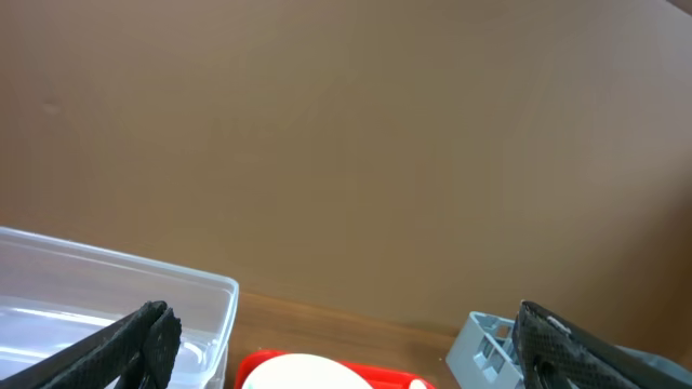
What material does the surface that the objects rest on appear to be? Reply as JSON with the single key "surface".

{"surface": "wood"}

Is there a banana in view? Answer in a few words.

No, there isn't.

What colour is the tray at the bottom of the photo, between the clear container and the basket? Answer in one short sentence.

The tray is red.

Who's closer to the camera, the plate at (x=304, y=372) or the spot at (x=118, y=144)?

the plate at (x=304, y=372)

